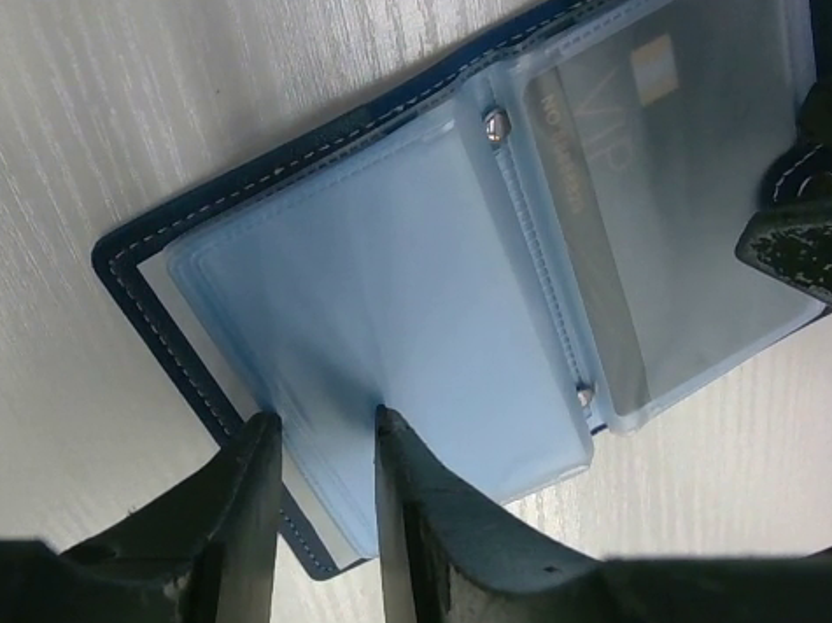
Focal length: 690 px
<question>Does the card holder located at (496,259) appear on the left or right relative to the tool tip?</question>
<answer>Right</answer>
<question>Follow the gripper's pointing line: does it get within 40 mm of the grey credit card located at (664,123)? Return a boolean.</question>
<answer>False</answer>
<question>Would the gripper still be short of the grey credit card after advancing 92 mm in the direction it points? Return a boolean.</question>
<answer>False</answer>
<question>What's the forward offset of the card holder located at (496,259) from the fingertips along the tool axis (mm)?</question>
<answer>20 mm</answer>
